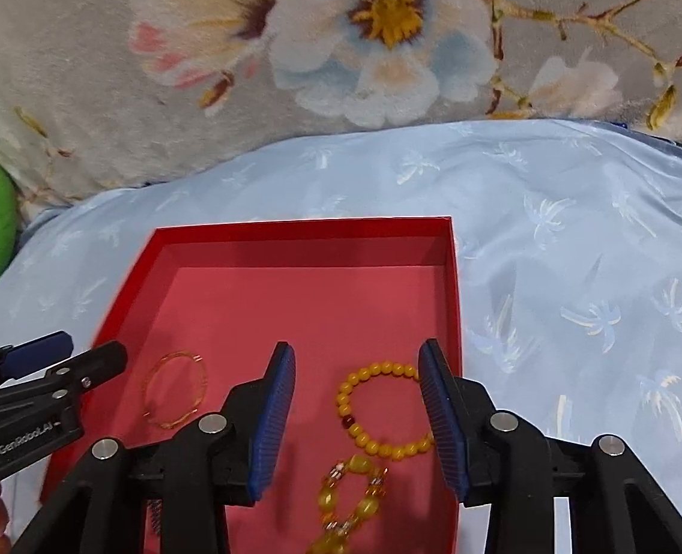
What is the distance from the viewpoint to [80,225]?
1.279ft

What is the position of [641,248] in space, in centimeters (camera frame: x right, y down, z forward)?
(24.5, -2.1, 23.1)

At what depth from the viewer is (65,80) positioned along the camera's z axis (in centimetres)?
30.2

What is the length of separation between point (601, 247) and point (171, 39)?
430 mm

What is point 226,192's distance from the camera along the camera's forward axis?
346 mm

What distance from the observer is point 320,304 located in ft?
0.879

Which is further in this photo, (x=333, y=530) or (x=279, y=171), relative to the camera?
(x=279, y=171)

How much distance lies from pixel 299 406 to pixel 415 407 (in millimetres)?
71

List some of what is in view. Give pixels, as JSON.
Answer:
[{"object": "yellow bead bracelet", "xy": [384, 412]}]

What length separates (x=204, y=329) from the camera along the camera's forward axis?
272mm

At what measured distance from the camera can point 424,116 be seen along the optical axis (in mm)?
378

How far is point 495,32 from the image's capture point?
0.899 feet

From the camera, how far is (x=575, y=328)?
0.215 m

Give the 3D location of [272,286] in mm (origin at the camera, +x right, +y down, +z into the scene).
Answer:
(-53, 8, 286)

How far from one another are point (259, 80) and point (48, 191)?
42.3cm

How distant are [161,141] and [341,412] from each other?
1.266 ft

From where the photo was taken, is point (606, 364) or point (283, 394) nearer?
point (283, 394)

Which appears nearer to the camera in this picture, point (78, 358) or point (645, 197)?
point (78, 358)
